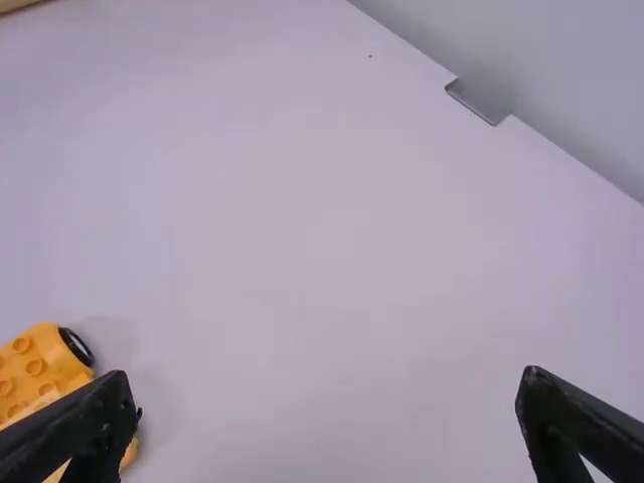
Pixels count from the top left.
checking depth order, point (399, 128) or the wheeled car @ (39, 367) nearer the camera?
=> wheeled car @ (39, 367)
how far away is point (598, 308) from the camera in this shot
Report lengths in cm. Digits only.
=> 29.2
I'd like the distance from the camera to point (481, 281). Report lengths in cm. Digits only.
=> 29.1
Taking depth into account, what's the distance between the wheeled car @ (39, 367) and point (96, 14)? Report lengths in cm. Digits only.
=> 35.3
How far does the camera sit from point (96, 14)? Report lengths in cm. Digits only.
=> 38.5
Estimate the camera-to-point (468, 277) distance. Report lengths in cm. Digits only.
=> 29.1
